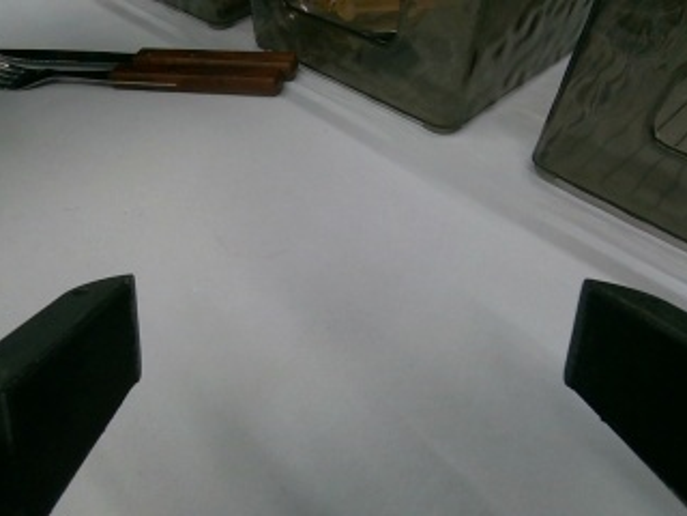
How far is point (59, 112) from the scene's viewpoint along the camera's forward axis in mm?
241

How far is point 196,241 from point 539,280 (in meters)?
0.127

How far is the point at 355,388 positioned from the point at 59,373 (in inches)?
3.69

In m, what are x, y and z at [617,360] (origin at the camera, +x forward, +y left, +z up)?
(0.079, -0.044, -0.016)

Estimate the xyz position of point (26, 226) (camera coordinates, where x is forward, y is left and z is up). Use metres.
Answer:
(0.184, 0.132, 0.013)

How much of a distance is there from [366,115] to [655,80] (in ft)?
0.392

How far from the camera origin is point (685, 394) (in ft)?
0.223

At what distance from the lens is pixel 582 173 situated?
0.623ft

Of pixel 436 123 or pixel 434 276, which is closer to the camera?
pixel 434 276

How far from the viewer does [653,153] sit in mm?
168

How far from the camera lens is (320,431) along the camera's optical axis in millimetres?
132

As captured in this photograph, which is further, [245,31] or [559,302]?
[245,31]

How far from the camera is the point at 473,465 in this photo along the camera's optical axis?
0.418 ft

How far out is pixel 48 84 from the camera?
260 millimetres

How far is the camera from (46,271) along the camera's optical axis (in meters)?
0.168

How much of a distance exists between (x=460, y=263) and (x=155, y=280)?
112 millimetres

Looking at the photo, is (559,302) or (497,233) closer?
(559,302)

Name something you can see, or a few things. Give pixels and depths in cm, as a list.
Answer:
- knife (65, 54): 27.2 cm
